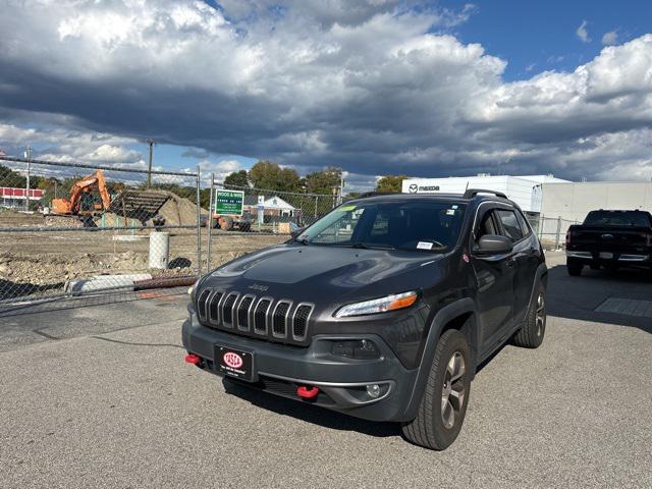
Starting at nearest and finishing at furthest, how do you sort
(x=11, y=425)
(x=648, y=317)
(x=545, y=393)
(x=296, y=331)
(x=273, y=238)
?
(x=296, y=331)
(x=11, y=425)
(x=545, y=393)
(x=648, y=317)
(x=273, y=238)

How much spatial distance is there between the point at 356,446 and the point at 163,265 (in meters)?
10.4

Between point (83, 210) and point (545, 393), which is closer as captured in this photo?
point (545, 393)

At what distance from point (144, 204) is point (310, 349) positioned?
2509 cm

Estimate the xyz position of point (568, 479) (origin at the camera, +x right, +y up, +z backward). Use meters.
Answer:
(1.47, -1.42, -2.98)

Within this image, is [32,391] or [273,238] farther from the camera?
[273,238]

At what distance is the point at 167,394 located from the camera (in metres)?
4.12

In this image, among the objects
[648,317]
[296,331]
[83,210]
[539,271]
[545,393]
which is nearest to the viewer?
[296,331]

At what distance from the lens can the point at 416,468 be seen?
3.05m

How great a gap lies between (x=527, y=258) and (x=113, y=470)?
4.37m

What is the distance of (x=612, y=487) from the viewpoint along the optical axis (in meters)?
2.90

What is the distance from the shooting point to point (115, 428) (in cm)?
351

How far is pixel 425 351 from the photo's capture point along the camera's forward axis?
3037 millimetres

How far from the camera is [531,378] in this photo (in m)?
4.78

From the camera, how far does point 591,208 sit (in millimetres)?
48312

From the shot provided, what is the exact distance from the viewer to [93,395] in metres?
4.07

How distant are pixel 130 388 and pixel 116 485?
4.98 ft

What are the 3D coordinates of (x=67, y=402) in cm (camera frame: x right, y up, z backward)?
(-205, -126, -393)

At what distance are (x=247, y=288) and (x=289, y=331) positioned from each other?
481 mm

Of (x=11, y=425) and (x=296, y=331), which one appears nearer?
(x=296, y=331)

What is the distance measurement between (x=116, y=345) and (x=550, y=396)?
14.6 feet

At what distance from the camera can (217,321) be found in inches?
130

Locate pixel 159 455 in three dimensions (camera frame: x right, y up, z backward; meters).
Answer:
(-1.06, -1.34, -3.14)
